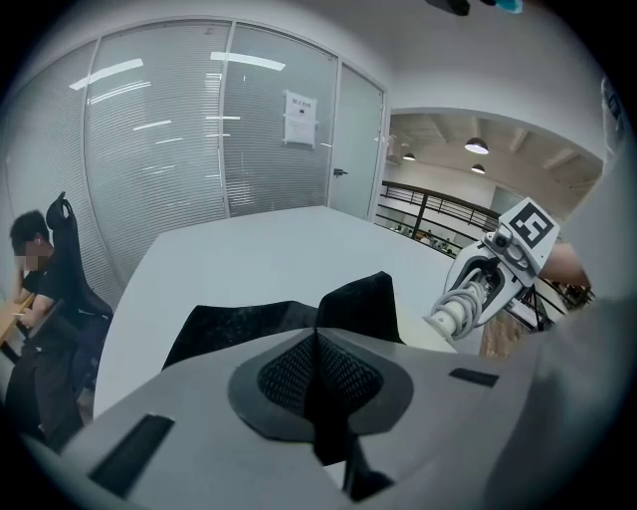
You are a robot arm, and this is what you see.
**Question:** Tell me how far into the scene point (186, 219) sits, measured from the camera. A rough figure will do.
**Answer:** approx. 88 cm

**Question:** Distance of point (199, 268) relative to point (186, 219)? A rough figure will do.
**Answer:** approx. 89 cm

**Question:** What's the camera depth reading for point (296, 214)? A rough figure will do.
**Answer:** approx. 77 cm

**Question:** depth of point (225, 203)
A rough figure will do.
**Answer:** approx. 102 cm

**Question:** how far is it point (320, 200) to point (296, 214)
A rough figure will do.
**Answer:** approx. 88 cm

